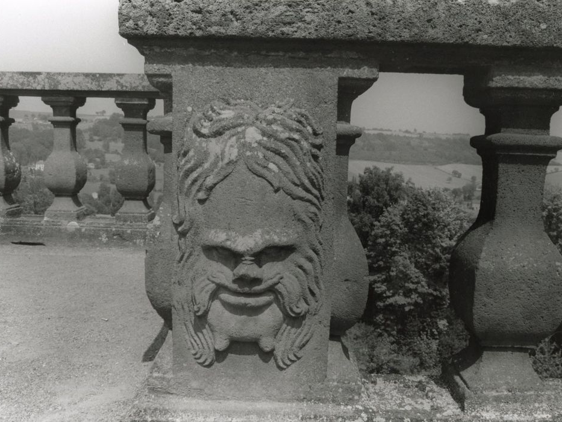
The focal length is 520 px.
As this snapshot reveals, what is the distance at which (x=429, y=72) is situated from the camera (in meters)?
2.19

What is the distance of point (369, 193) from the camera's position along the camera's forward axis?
27.3 meters

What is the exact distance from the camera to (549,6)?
1801mm

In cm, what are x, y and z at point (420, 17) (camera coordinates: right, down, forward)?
(49, -68, 182)

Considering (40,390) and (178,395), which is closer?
(178,395)

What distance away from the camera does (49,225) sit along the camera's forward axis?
205 inches

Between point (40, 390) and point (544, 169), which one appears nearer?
point (544, 169)

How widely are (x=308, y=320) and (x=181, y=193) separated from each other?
0.69 meters

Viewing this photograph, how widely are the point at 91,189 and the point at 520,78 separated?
410 inches

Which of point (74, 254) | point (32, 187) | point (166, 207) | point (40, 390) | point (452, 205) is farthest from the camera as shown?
point (452, 205)

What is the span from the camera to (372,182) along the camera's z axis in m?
27.6

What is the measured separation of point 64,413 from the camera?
2577mm

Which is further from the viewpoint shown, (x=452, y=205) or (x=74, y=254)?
(x=452, y=205)

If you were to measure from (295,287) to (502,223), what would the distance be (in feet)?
2.81

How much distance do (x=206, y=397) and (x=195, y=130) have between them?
3.43ft

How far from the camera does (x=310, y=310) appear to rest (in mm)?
1986

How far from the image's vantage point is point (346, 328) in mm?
2155

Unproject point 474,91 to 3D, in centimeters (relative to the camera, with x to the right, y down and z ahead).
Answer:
(79, -49, 211)

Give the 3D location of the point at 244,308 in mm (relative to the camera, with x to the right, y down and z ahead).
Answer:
(-134, 363, 1920)

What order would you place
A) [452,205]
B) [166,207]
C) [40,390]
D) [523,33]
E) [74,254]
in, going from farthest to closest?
[452,205] > [74,254] > [40,390] > [166,207] > [523,33]

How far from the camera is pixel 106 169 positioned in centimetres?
909

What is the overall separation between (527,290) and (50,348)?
2822mm

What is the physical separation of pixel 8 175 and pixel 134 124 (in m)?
1.32
